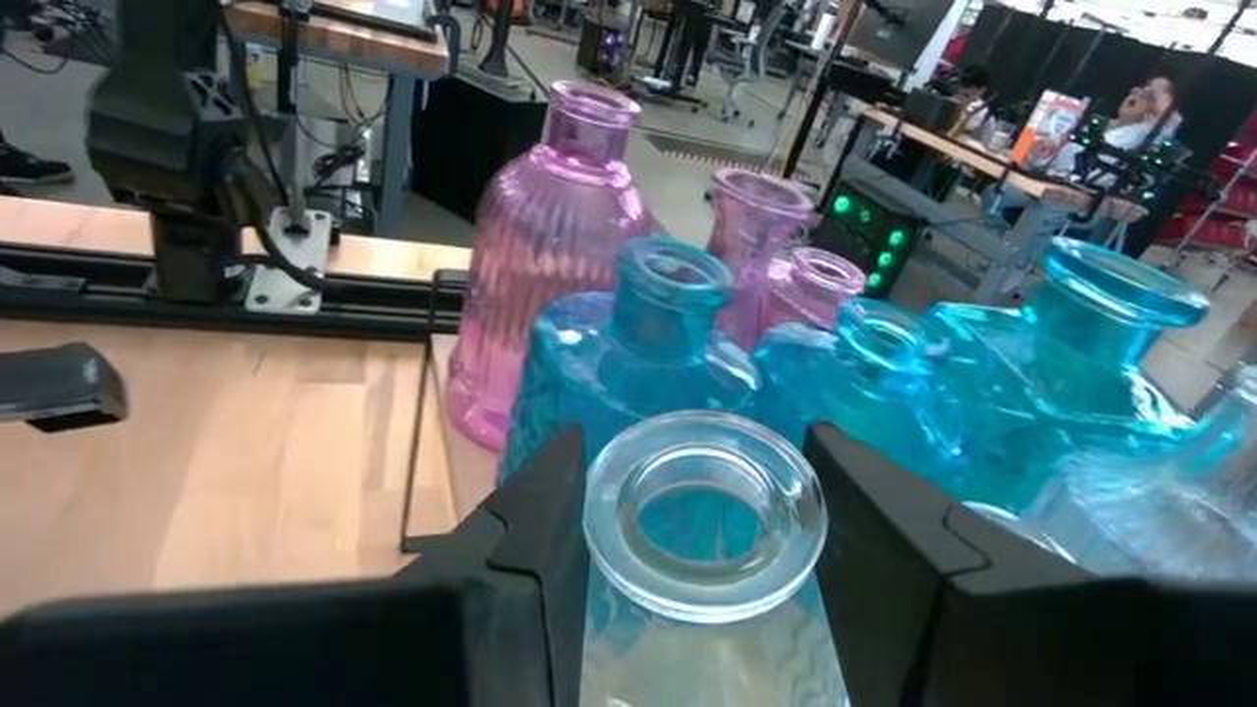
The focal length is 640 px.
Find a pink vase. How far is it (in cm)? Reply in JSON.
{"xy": [560, 215], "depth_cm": 20.2}
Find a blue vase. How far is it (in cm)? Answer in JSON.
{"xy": [631, 360], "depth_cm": 15.5}
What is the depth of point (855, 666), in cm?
8.4
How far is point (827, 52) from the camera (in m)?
3.530
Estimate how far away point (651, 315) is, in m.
0.153
